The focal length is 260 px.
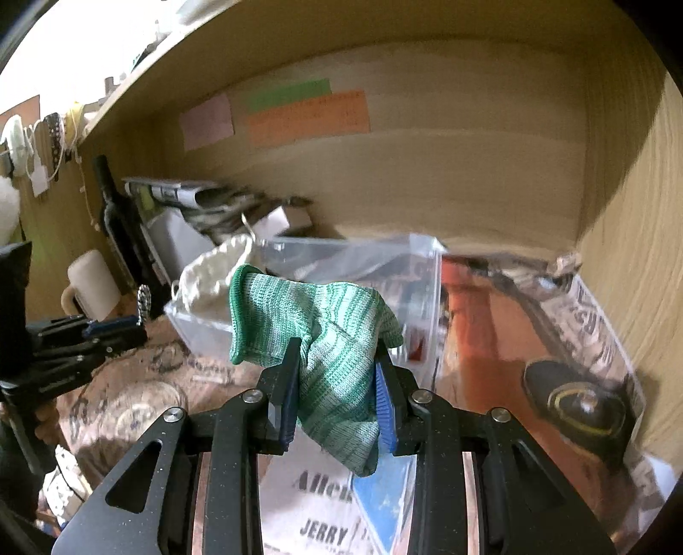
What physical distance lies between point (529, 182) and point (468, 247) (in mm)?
138

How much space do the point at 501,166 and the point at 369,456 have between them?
35.4cm

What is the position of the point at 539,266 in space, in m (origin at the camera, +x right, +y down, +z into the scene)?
(0.301, -0.024, 0.302)

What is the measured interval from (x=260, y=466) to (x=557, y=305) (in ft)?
1.244

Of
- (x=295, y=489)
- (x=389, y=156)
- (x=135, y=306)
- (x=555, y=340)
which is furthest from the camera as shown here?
(x=135, y=306)

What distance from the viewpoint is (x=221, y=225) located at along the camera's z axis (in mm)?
362

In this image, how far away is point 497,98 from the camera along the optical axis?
22.3 cm

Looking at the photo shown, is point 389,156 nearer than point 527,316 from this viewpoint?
No

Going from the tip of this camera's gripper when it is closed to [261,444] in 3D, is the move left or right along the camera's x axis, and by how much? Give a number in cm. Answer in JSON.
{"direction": "left", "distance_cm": 2.2}

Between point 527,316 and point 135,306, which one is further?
point 135,306

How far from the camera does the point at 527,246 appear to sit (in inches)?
12.33

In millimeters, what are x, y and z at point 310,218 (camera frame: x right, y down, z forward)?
(-41, -108, 434)

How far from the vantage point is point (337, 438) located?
0.316 feet

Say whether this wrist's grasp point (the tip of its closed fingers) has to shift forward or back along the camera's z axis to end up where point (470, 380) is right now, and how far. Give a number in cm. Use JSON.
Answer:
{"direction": "forward", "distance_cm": 7.9}

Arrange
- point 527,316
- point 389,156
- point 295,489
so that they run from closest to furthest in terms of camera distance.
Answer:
1. point 295,489
2. point 527,316
3. point 389,156

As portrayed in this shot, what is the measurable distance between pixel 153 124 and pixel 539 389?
0.769m

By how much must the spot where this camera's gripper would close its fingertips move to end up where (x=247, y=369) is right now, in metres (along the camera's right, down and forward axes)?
(-0.094, 0.055, 0.126)

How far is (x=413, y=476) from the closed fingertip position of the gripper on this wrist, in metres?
0.116

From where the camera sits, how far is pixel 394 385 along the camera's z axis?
0.084 metres

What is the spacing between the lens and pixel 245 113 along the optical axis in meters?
0.358

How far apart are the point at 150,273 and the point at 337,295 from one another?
1.232 ft

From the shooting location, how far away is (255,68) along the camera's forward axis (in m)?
0.271

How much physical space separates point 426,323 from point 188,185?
1.245 feet

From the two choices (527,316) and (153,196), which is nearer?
(527,316)

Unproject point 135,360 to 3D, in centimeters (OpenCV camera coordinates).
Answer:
(-27.5, 10.7, 27.5)

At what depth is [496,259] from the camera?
0.345 m

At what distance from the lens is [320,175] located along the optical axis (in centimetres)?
38.5
